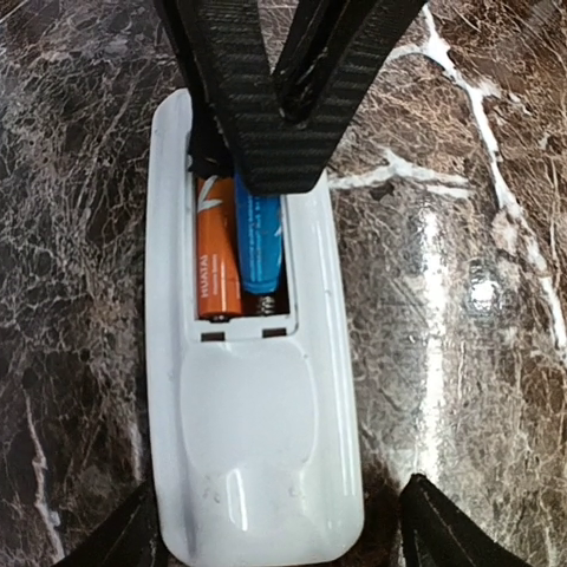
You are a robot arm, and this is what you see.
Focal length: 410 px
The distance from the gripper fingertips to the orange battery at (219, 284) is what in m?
0.056

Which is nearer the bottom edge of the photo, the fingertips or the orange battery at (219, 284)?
the fingertips

